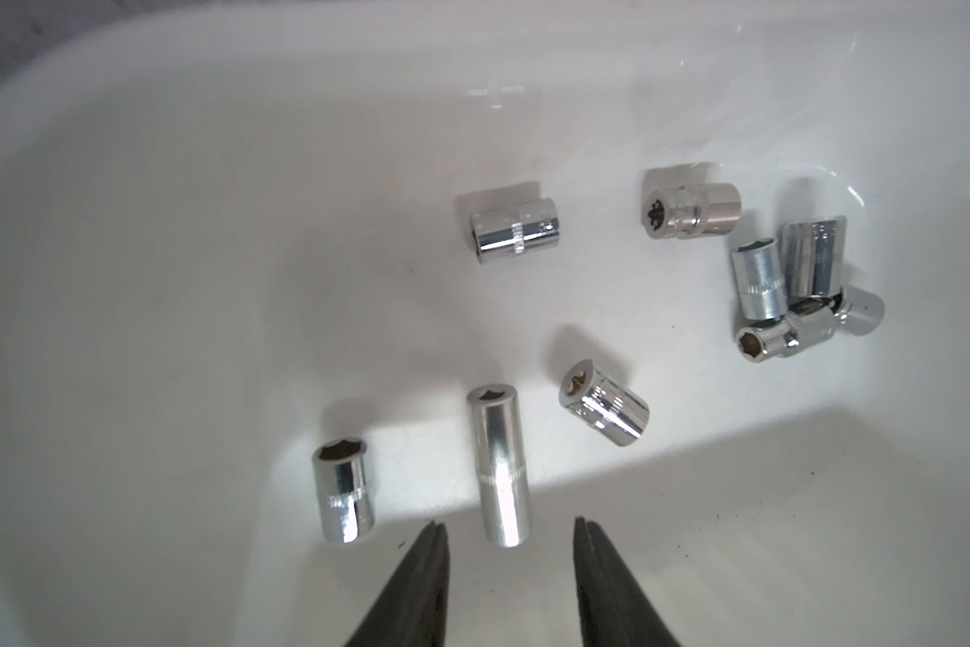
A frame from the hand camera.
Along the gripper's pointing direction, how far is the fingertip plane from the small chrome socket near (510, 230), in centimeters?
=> About 4.3 centimeters, forward only.
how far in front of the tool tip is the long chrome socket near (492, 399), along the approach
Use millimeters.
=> Estimated 30 millimeters.
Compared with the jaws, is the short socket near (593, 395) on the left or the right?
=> Right, judging by the image.
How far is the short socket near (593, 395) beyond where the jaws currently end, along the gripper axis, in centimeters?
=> It's 3.1 centimeters.
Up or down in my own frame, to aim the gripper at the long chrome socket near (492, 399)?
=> The gripper should go up.
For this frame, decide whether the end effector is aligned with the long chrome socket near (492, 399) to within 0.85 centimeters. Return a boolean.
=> false
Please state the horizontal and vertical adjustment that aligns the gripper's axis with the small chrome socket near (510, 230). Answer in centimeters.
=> Go 0.1 centimeters left and 6.6 centimeters up.
